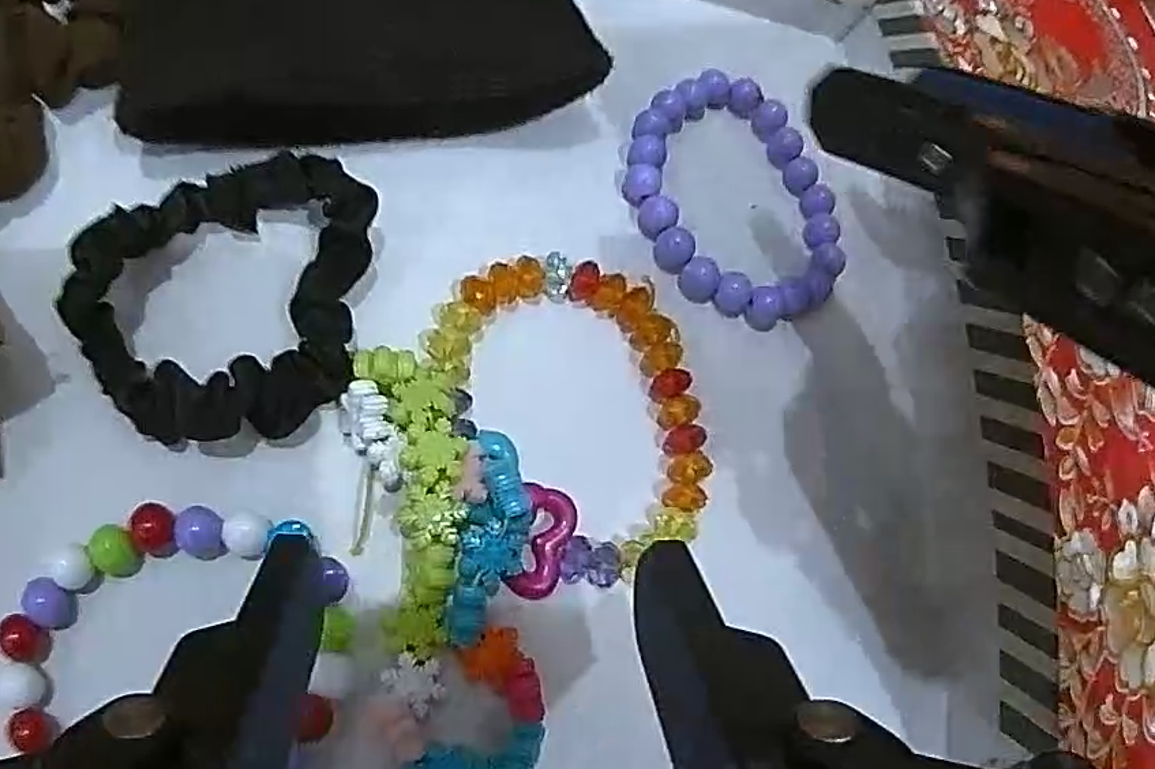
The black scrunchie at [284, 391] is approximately 6.1 centimetres in width.
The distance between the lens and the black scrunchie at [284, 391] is 16.2 centimetres.
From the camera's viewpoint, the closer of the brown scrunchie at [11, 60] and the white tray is the brown scrunchie.
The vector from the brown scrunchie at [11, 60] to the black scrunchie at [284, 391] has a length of 9.9 centimetres.
